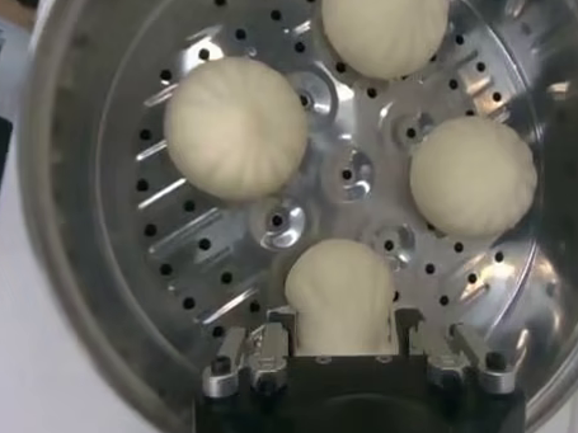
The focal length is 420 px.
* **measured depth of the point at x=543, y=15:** 23.0 centimeters
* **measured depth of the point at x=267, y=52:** 25.1 centimeters
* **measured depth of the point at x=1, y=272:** 36.4 centimeters
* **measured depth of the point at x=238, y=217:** 25.5 centimeters
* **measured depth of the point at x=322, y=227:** 24.1 centimeters
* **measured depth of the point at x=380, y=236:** 25.6 centimeters
